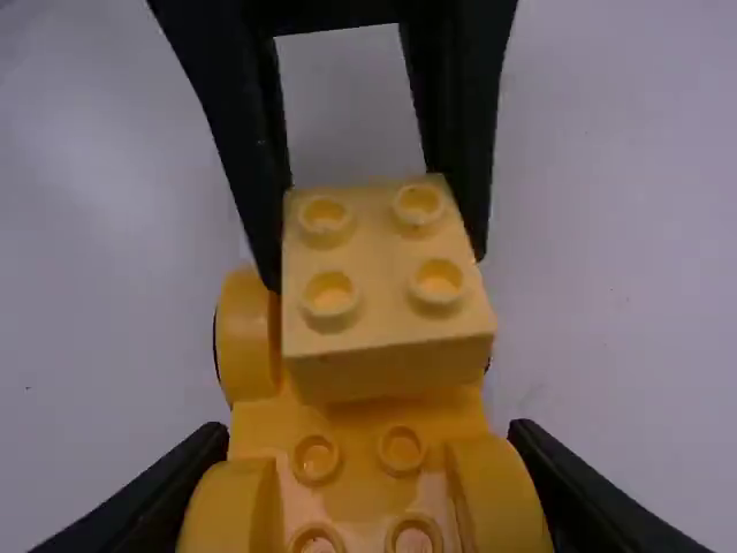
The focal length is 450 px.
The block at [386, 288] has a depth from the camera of 7.1 cm.
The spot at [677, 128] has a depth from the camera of 17.9 cm.
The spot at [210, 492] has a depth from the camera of 7.2 cm.
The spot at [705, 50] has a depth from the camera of 21.9 cm.
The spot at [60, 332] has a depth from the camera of 13.4 cm.
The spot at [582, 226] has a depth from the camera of 14.8 cm.
